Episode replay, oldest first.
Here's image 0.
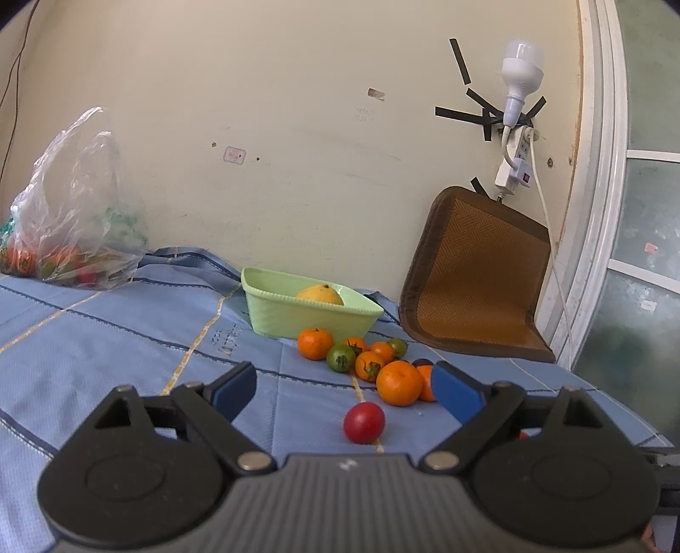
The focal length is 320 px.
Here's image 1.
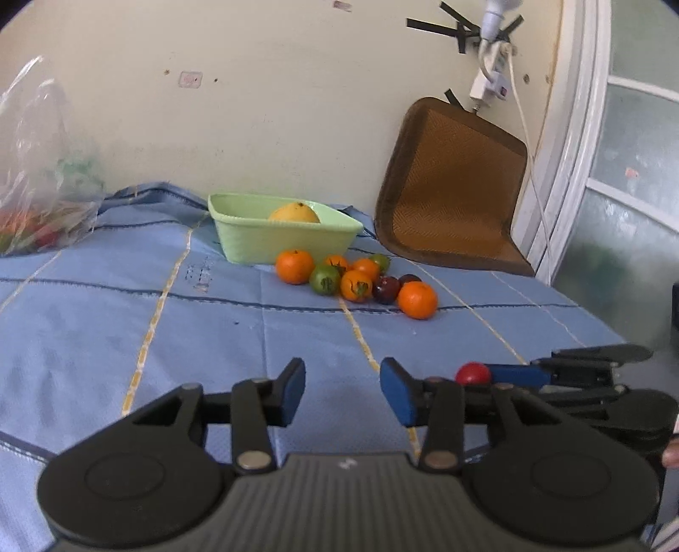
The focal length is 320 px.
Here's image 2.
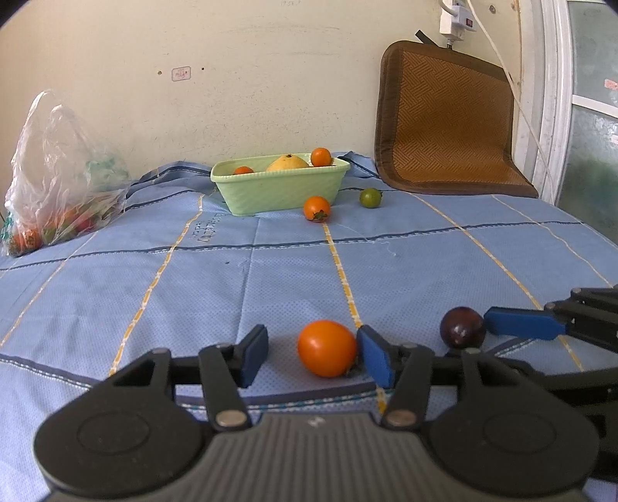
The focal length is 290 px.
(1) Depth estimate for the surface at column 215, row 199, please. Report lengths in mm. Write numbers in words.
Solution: three hundred sixty-nine millimetres
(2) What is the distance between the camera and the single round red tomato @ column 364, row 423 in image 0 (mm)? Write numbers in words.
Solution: two hundred one millimetres
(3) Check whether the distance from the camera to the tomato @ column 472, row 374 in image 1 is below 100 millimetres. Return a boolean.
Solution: false
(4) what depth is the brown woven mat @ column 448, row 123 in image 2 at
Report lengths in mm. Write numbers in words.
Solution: four hundred seventy-five millimetres
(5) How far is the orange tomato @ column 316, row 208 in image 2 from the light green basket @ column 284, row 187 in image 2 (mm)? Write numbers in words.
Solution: fifty millimetres
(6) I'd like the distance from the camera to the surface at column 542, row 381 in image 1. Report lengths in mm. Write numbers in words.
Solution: one hundred eighty-six millimetres
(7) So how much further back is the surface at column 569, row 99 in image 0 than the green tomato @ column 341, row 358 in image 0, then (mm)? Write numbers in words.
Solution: two hundred fifty-nine millimetres
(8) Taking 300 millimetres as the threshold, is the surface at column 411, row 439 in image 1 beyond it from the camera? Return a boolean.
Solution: false
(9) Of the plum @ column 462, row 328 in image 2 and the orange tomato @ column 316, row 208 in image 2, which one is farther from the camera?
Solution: the orange tomato
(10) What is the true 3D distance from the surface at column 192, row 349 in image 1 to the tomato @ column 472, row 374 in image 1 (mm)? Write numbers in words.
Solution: one hundred eighty-four millimetres
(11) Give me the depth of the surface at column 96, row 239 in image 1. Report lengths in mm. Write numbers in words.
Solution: two hundred eighty-one millimetres
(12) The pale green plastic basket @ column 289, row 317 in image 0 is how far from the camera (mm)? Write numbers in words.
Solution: three hundred thirty-six millimetres
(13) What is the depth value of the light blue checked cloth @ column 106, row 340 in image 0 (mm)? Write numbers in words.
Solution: two hundred fifteen millimetres
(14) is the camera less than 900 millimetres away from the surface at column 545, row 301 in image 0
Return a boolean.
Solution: true
